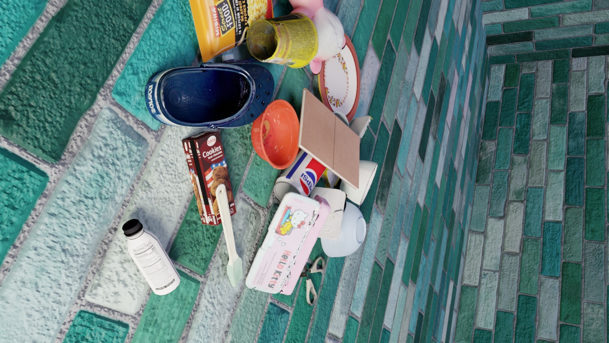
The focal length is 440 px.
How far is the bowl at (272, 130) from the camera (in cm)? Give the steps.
Endpoints: (277, 99), (277, 169)
Real size ≈ 13.2 cm
Size in the image = 169 - 99 = 70 px
Distance from the camera = focal length · real size / size in the image = 440 · 13.2 / 70 = 83.0 cm
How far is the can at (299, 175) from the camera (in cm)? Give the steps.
Endpoints: (314, 158), (279, 200)
Real size ≈ 11.2 cm
Size in the image = √((314 - 279)² + (200 - 158)²) = 55 px
Distance from the camera = focal length · real size / size in the image = 440 · 11.2 / 55 = 89.6 cm
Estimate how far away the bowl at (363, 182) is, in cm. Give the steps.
Endpoints: (372, 161), (352, 202)
Real size ≈ 11.5 cm
Size in the image = √((372 - 352)² + (202 - 161)²) = 46 px
Distance from the camera = focal length · real size / size in the image = 440 · 11.5 / 46 = 110.0 cm
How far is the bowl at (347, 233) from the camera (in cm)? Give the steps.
Endpoints: (359, 209), (326, 255)
Real size ≈ 14.1 cm
Size in the image = √((359 - 326)² + (255 - 209)²) = 57 px
Distance from the camera = focal length · real size / size in the image = 440 · 14.1 / 57 = 108.8 cm
